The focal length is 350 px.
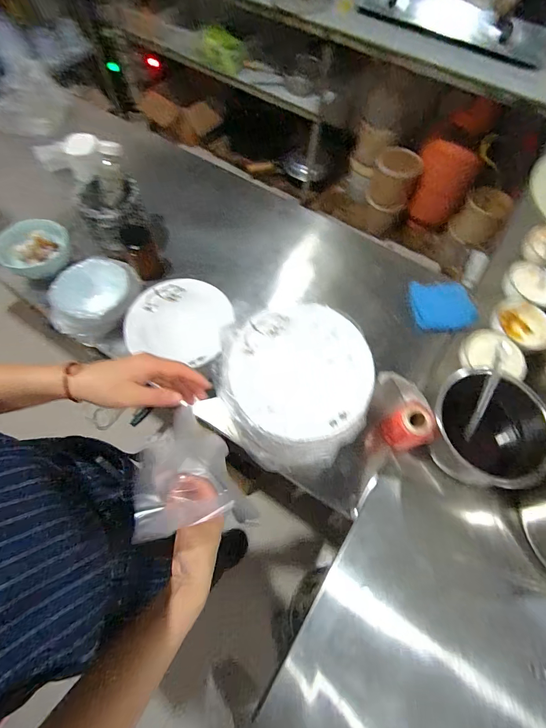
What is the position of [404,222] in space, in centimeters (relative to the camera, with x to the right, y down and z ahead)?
(72.7, -78.5, 192.2)

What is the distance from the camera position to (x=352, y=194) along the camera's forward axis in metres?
2.027

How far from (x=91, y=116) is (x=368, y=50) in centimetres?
111.7

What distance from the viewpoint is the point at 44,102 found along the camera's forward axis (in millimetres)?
1025

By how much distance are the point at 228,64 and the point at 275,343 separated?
6.157 ft

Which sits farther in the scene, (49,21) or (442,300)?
(49,21)

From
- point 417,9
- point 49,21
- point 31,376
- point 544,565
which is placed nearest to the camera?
point 31,376

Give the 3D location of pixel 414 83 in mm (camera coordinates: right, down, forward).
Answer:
(610, -1208, 1493)

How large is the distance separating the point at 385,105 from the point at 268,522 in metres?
1.922

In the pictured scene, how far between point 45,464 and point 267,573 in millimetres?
962

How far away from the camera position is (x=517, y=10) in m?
1.148

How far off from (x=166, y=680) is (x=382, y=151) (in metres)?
2.342

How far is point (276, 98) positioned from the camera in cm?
171.7

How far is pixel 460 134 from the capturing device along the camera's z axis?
61.01 inches

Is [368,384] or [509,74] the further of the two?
[509,74]

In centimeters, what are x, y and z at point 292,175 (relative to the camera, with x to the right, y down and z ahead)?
(11.5, -114.0, 209.5)

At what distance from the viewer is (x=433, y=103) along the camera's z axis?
151.6cm

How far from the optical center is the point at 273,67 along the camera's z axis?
5.308 ft

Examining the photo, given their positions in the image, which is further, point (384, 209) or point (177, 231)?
point (384, 209)

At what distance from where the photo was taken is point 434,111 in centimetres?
153.9

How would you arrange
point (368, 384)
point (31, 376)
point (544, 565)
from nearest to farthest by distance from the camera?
point (31, 376) < point (368, 384) < point (544, 565)

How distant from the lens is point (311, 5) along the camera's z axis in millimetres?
1449

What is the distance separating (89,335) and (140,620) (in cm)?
50.3
